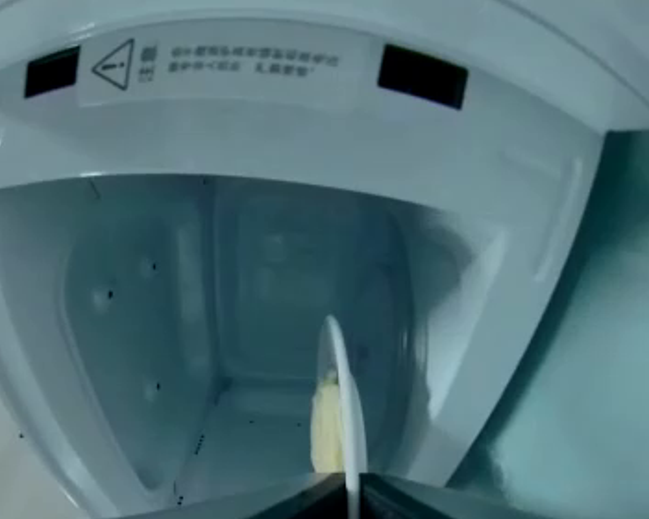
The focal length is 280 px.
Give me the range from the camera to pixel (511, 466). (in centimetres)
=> 8.8 cm
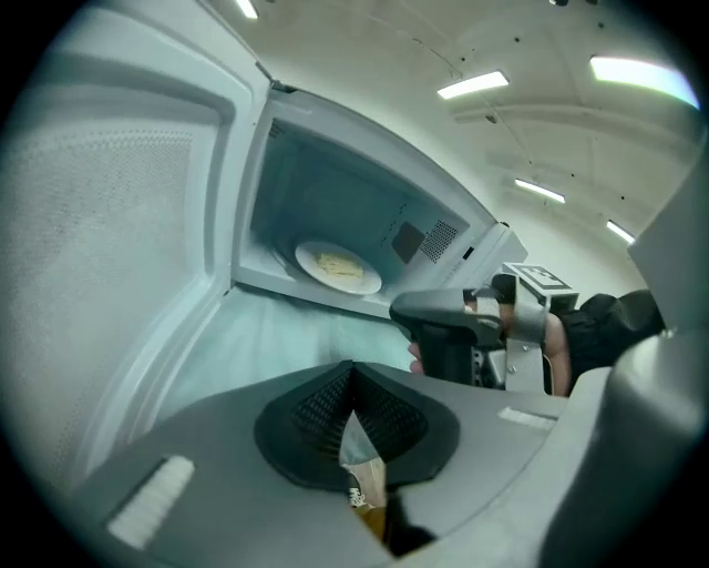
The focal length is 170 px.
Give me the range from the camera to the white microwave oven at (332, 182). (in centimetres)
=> 36.2 cm
